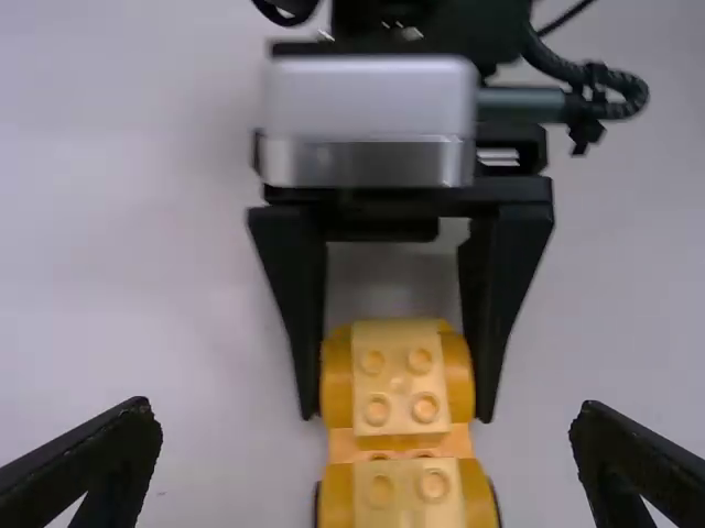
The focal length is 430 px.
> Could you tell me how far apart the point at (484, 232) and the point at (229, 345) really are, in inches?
4.7
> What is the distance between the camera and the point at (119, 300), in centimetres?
20.1
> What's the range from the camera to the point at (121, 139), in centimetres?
25.2
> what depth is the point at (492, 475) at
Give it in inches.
6.7
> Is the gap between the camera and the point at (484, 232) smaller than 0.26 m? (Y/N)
Y.
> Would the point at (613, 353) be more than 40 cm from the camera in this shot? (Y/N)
N.
